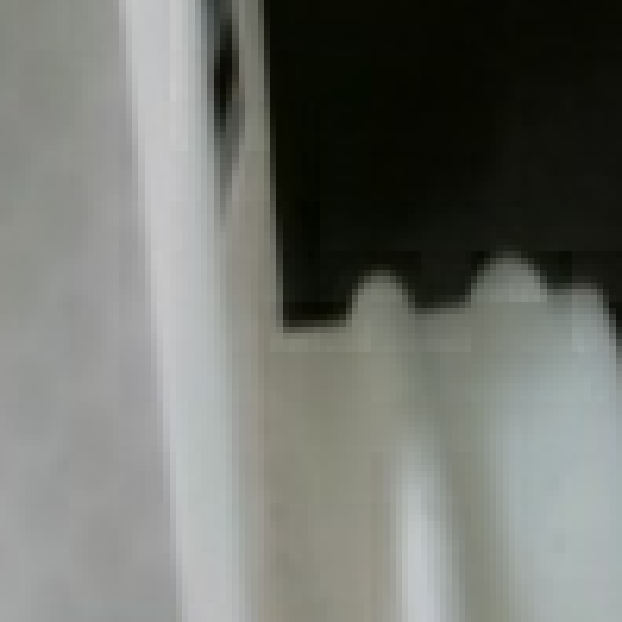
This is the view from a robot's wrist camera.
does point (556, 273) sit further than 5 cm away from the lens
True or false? true
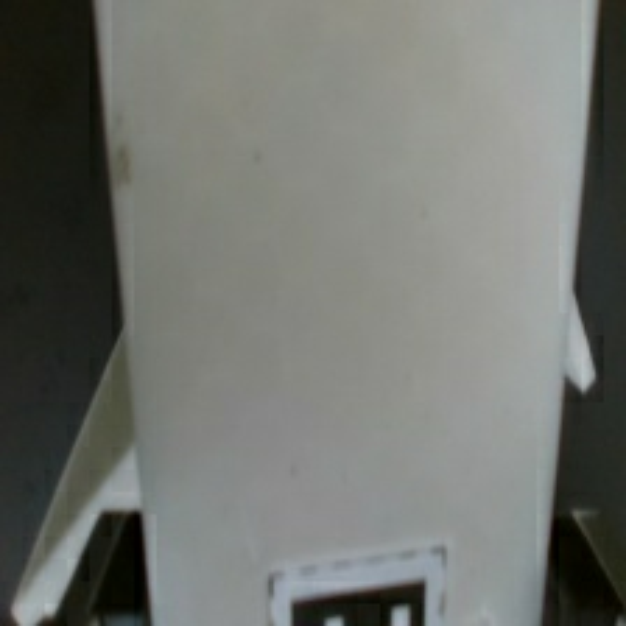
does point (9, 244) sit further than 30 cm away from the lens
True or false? false
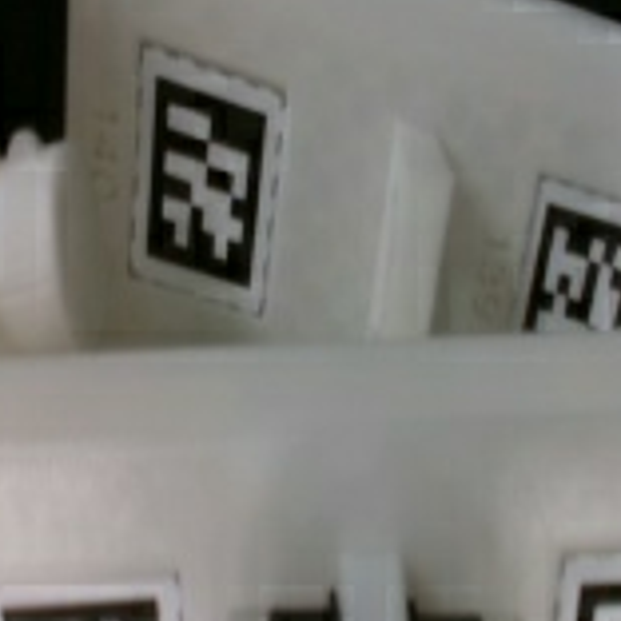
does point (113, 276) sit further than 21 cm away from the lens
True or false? false
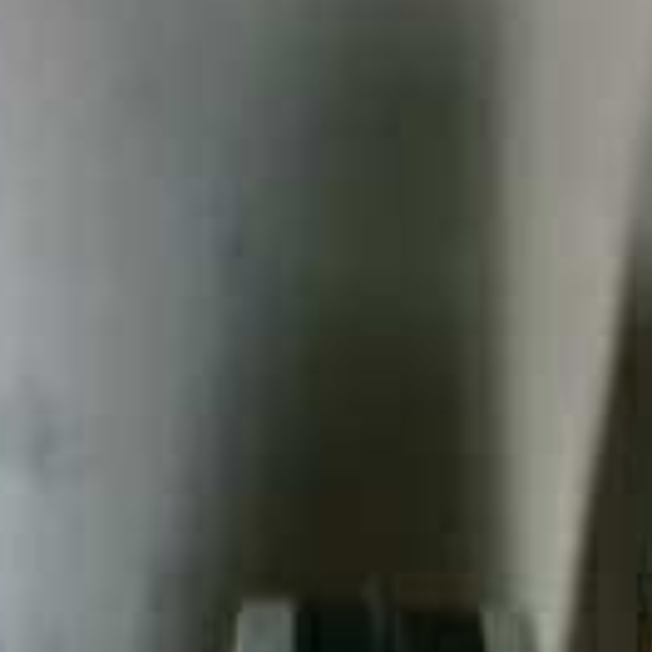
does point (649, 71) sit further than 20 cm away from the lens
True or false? false
